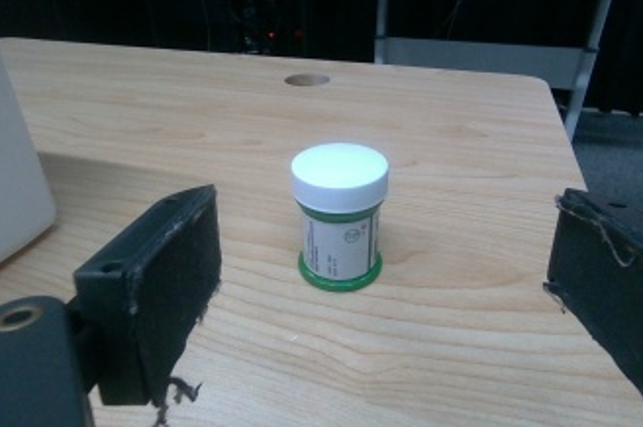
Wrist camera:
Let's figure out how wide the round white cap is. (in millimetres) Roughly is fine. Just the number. 37
